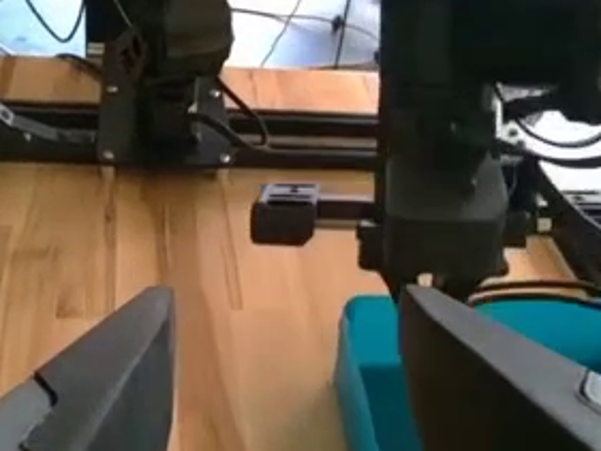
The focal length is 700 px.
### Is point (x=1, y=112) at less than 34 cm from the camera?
no

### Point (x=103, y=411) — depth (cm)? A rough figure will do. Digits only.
6

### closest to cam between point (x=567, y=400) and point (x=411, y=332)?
point (x=567, y=400)

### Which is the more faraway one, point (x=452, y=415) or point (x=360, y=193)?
point (x=360, y=193)

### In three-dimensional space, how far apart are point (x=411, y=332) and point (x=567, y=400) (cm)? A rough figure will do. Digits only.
3

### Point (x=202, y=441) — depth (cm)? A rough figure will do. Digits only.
47

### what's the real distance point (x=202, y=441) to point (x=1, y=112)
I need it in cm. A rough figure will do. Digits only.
34

